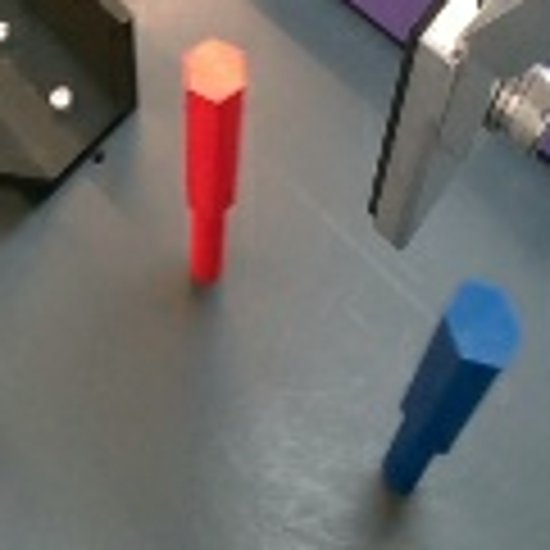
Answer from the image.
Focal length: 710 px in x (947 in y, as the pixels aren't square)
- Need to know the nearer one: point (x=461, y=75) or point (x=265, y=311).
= point (x=461, y=75)
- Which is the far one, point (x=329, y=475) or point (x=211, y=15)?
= point (x=211, y=15)
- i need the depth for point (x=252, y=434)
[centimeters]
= 30.0
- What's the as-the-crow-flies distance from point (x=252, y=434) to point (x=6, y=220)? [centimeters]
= 13.7
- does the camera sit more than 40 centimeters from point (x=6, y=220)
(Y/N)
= N.
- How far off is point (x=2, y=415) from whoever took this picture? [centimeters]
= 29.0
